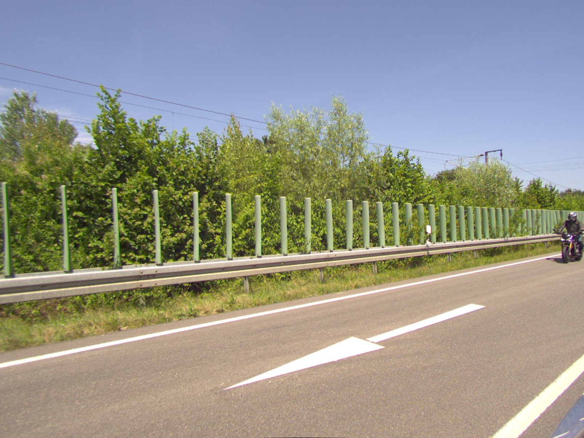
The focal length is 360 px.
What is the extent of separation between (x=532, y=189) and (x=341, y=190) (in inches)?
763

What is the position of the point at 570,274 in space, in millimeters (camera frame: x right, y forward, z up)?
(7460, 9461, -1427)

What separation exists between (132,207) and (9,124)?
129 ft

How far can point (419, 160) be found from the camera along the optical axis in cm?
1487

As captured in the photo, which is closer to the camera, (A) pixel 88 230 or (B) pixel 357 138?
(A) pixel 88 230

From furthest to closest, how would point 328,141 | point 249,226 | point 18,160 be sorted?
point 328,141 > point 249,226 > point 18,160

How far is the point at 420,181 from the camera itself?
547 inches

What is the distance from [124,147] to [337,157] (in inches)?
334

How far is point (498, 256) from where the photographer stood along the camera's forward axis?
13014 millimetres

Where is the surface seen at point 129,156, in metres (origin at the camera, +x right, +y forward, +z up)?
(-3.80, 8.62, 1.43)

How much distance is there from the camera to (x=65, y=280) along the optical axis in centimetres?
506

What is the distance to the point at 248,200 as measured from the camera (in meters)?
11.1

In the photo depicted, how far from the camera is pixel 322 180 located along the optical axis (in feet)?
40.5

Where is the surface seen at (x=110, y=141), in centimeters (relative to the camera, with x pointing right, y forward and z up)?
(-414, 839, 172)

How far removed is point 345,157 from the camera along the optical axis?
13.4m

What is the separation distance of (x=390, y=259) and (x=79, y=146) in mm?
8139

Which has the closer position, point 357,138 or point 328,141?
point 328,141

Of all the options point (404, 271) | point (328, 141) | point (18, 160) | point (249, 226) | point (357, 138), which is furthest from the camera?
point (357, 138)

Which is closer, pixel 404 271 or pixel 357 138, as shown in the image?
pixel 404 271

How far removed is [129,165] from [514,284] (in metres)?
9.24

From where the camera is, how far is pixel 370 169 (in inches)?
571

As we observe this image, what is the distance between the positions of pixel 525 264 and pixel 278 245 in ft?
26.4

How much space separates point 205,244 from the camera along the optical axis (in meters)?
8.88
